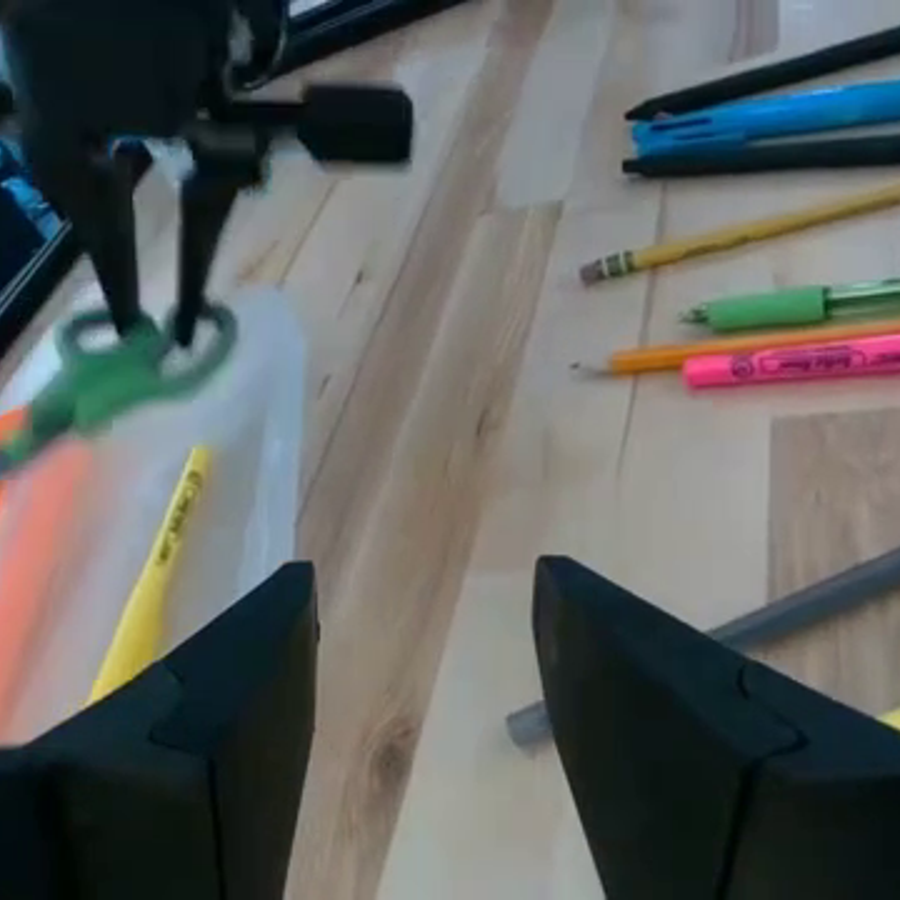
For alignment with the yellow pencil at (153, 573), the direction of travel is left.
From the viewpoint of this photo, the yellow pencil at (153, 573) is 31.1 centimeters away.
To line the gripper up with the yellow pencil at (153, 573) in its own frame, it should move 8.9 centimeters to the left and 9.3 centimeters down.
